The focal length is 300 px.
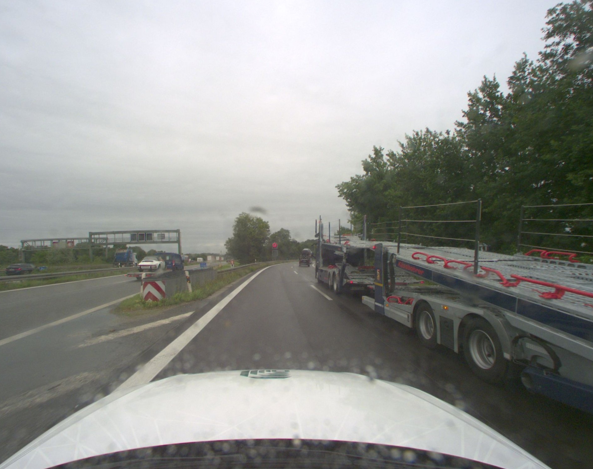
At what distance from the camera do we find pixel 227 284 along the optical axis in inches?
641

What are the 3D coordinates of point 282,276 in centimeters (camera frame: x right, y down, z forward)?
(-129, 348, 2515)

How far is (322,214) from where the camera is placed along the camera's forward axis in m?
16.8

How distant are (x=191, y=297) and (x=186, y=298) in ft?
0.61

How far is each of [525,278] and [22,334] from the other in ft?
29.2

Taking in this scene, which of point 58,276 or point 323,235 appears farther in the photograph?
point 58,276

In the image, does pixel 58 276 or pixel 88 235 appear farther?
pixel 88 235

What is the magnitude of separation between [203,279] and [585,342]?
13.7 meters

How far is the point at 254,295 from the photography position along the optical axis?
1207cm

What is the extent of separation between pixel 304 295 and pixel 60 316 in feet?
27.5

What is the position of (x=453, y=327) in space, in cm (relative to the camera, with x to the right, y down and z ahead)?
(230, 138, 475)

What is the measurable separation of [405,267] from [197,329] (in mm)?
4447

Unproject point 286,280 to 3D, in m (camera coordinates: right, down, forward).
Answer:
(-0.83, 3.11, 20.67)

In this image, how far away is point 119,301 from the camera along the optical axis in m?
10.6

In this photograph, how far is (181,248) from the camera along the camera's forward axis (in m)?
69.8

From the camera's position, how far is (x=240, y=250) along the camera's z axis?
56.5 meters

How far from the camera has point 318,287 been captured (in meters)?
16.1

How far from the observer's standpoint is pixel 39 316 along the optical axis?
7.72 meters

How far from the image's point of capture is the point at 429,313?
5.22 meters

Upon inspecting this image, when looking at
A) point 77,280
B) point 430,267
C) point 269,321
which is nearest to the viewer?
point 430,267

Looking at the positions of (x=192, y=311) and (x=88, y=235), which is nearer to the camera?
(x=192, y=311)

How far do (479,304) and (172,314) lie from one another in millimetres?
6846

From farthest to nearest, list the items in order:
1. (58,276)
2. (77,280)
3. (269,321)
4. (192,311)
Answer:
(77,280) > (58,276) > (192,311) > (269,321)
